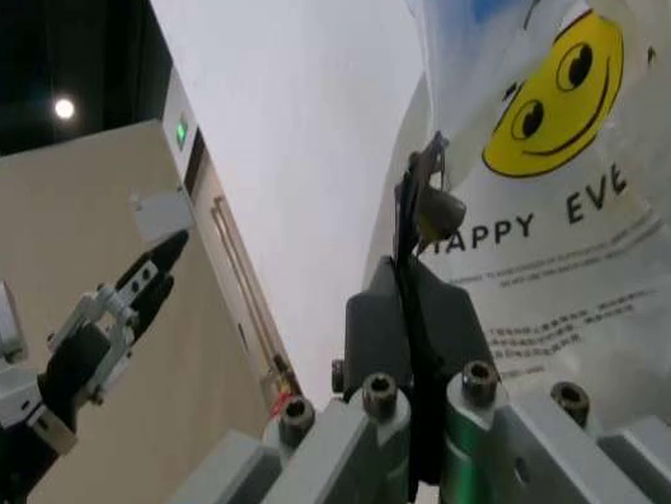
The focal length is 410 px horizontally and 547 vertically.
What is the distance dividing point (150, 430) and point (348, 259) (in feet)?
5.447

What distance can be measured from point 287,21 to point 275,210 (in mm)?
289

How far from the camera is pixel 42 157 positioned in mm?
2127

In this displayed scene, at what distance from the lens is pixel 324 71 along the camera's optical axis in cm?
68.7

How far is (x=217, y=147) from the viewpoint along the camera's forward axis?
1022 millimetres

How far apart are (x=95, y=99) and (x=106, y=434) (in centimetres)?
323.8

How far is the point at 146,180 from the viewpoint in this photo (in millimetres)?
2354

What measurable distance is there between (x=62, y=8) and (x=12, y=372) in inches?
165.36

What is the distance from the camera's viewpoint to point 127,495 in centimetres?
185.9

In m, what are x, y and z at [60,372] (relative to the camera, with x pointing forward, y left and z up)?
(0.298, 0.195, -0.064)

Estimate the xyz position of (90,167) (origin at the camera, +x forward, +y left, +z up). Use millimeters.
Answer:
(2232, 1279, 330)

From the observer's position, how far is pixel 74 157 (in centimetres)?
220.6

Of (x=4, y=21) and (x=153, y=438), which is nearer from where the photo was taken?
(x=153, y=438)

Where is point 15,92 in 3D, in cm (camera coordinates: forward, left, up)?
(396.3, 293.4, 109.7)

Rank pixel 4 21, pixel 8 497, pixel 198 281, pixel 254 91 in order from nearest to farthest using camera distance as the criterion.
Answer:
pixel 8 497 → pixel 254 91 → pixel 198 281 → pixel 4 21

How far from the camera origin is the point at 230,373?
226.4 centimetres

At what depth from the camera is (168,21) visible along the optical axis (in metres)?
1.081

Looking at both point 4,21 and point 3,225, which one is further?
point 4,21

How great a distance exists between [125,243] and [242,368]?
0.779 metres

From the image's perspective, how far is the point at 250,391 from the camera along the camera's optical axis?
2.289 m

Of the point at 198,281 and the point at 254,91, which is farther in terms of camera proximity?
the point at 198,281

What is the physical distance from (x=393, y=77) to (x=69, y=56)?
4285 mm

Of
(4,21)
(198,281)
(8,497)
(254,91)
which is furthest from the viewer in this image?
(4,21)
